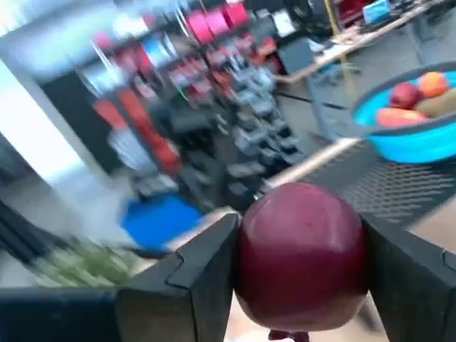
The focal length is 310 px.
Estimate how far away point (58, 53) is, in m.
3.495
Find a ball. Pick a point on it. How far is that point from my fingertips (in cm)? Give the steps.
Where the fingertips would meet: at (295, 225), depth ≈ 10.9 cm
Ball: at (248, 256), depth ≈ 9.0 cm
Forward = object depth - fingertip depth = 9.0 - 10.9 = -1.9 cm
Right of the fingertips ≈ -1.6 cm
Down from the fingertips ≈ 0.6 cm
Total distance = √(forward² + right² + down²) = √((-1.9)² + (-1.6)² + 0.6²) = 2.6 cm
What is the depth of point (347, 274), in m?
0.086
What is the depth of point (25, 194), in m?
3.954
